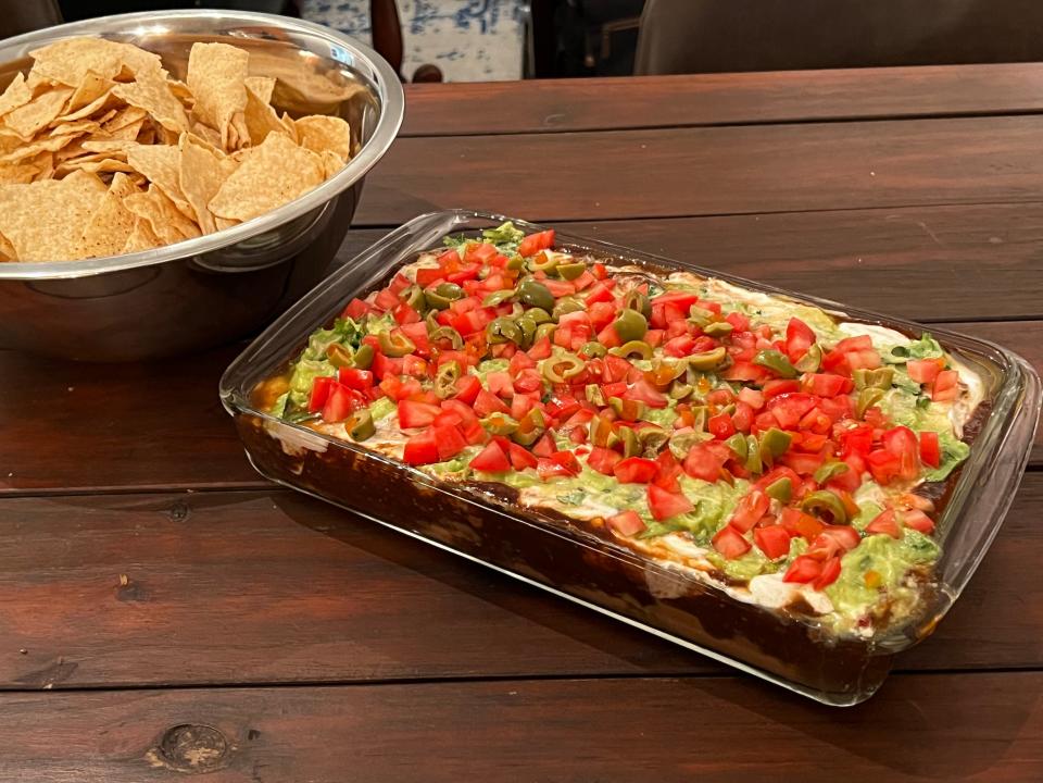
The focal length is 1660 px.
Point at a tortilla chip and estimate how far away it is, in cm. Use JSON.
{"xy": [91, 60], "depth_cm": 92.7}
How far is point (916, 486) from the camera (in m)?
0.74
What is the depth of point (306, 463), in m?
0.79
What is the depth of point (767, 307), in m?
0.84
